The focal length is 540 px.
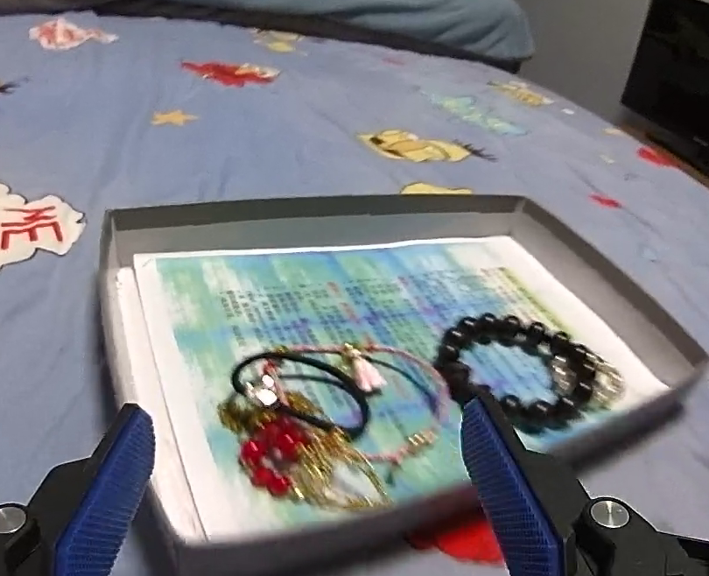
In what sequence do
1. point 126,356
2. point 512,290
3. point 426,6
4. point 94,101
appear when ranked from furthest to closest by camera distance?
point 426,6 > point 94,101 > point 512,290 > point 126,356

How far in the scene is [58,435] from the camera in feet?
0.59

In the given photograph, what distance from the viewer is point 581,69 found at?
76.24 inches

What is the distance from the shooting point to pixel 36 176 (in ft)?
1.08

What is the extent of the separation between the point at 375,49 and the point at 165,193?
0.81 metres

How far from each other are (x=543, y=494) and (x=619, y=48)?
2159 mm

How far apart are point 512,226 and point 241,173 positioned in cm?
21.2

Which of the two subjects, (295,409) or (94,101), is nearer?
(295,409)

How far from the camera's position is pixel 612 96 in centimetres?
181.6

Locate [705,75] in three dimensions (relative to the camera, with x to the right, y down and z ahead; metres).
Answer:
(1.068, -0.619, 1.277)

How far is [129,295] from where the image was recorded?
0.25 metres

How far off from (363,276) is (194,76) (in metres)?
0.44

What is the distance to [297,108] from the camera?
0.58 metres

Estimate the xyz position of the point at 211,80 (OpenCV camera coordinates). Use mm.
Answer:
(-172, -253, 607)

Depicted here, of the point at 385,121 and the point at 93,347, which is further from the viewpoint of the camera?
the point at 385,121

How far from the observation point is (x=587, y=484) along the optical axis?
216 millimetres

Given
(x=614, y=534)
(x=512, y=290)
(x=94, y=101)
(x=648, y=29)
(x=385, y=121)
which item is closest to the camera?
(x=614, y=534)

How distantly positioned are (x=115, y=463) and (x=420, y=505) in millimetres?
104

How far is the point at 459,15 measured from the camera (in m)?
1.12

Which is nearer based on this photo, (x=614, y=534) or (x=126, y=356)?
(x=614, y=534)

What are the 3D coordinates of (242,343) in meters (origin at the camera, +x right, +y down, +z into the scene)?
(-0.051, 0.026, 0.245)

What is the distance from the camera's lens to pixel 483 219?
0.38 meters

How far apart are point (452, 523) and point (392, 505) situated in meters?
0.05
